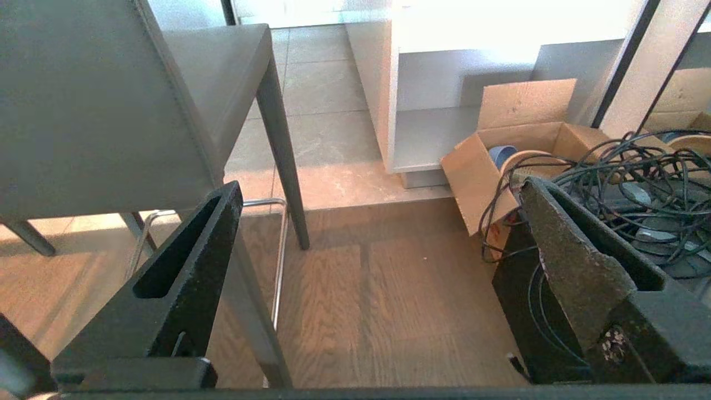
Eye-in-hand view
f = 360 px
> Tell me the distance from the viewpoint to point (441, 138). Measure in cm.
Maybe 106.8 cm.
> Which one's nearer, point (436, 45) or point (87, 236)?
The closer one is point (436, 45).
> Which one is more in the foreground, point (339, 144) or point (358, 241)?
point (358, 241)
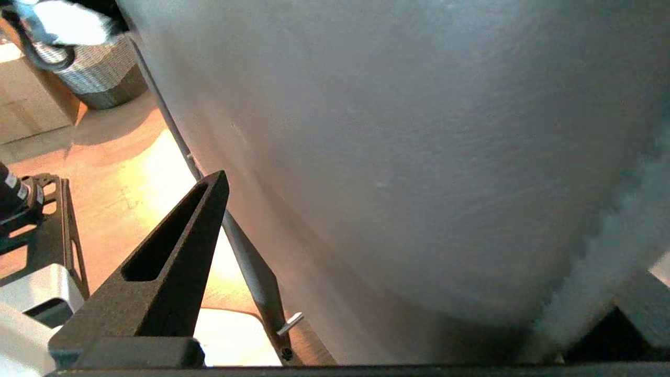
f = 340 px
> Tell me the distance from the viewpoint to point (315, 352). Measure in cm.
Maybe 75.0 cm.
